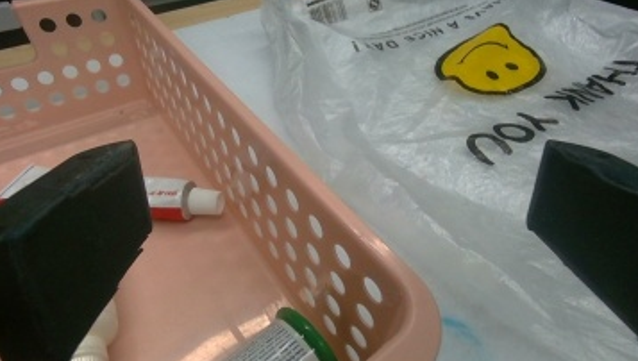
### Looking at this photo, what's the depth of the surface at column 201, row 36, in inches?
I'd estimate 15.3 inches.

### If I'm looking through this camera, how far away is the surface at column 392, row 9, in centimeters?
42.1 centimeters from the camera.

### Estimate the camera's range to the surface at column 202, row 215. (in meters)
Roughly 0.222 meters from the viewpoint.

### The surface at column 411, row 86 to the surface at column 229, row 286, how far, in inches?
About 8.8 inches, straight-line.

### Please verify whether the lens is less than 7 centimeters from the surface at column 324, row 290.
Nope.

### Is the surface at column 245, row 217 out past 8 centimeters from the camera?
Yep.

